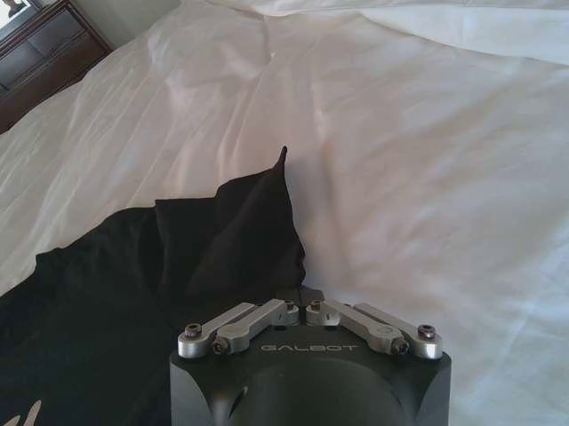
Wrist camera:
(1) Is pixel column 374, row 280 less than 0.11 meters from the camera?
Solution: No.
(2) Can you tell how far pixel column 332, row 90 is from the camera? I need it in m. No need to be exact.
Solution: 0.36 meters.
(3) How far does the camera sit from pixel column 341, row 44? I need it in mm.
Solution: 415 millimeters.
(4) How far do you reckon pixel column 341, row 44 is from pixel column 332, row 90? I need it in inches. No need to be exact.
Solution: 4 inches.
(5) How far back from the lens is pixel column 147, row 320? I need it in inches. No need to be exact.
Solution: 12 inches.
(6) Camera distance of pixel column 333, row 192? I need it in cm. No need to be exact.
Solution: 28 centimeters.
